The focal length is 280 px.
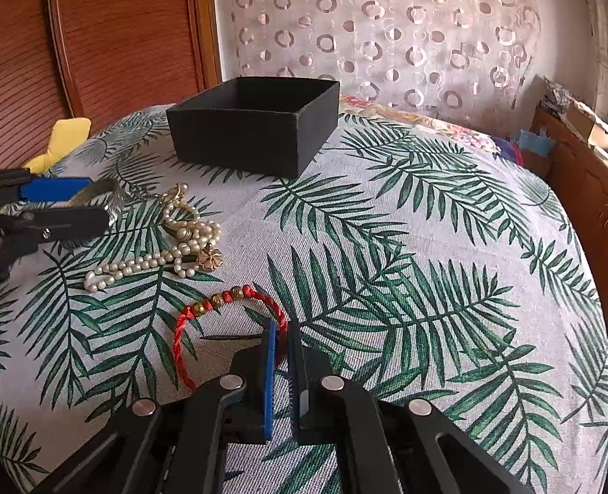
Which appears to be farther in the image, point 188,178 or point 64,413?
point 188,178

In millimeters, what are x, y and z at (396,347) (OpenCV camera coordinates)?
(46, 48, 124)

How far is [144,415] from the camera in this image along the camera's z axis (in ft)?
0.185

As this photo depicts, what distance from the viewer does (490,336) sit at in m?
0.125

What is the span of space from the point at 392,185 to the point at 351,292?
0.377ft

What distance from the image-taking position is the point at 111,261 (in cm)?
15.9

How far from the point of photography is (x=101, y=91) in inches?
27.18

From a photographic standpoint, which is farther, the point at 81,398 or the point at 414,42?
the point at 414,42

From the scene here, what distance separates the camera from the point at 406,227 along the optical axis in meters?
0.184

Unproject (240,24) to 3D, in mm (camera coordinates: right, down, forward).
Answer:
(-454, -1780, 1659)

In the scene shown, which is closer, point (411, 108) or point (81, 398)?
point (81, 398)

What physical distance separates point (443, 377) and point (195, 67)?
1.498 metres

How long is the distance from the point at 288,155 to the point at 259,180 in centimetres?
3.3

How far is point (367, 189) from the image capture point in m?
0.214

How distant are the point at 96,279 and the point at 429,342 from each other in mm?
202

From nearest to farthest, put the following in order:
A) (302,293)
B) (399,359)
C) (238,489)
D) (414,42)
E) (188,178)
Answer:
(238,489) → (399,359) → (302,293) → (188,178) → (414,42)

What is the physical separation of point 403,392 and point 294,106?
291 millimetres

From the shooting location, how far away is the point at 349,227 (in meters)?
0.182

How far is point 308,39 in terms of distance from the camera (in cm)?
164.5

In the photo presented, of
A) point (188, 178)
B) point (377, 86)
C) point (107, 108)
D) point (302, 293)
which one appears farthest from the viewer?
point (377, 86)

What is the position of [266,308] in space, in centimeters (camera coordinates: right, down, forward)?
(-1.9, 3.1, 13.9)

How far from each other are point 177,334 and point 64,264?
129 millimetres

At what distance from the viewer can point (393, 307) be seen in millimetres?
139
